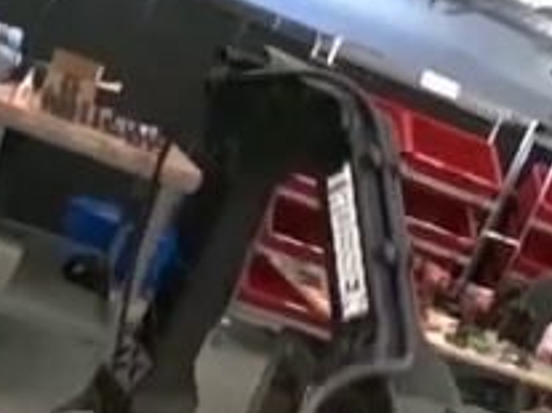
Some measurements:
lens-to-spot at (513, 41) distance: 5.16 m
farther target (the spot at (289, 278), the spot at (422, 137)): the spot at (422, 137)
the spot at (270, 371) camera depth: 3.23 m
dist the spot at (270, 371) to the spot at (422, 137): 1.82 m
